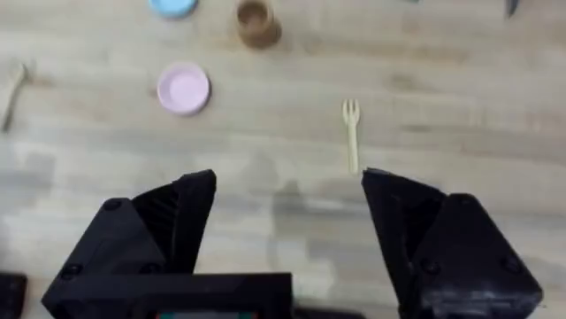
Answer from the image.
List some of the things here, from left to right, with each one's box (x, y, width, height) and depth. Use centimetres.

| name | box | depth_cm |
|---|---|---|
| pink bowl | [157, 64, 53, 51] | 49.8 |
| brown cup | [236, 0, 45, 49] | 45.3 |
| beige spoon | [342, 99, 19, 76] | 48.8 |

